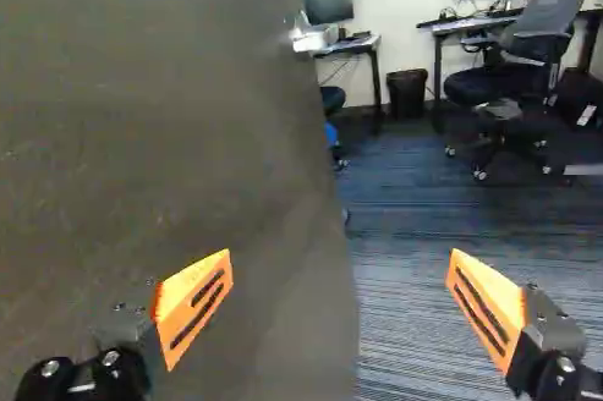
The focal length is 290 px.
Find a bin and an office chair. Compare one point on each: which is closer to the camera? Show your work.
Bin: pixel (406, 91), depth ≈ 265.5 cm
Office chair: pixel (530, 21), depth ≈ 156.5 cm
Depths: 156.5 < 265.5
Closer to the camera: office chair
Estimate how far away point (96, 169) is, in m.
0.179
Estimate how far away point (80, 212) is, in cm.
16.9
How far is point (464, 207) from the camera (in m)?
1.594
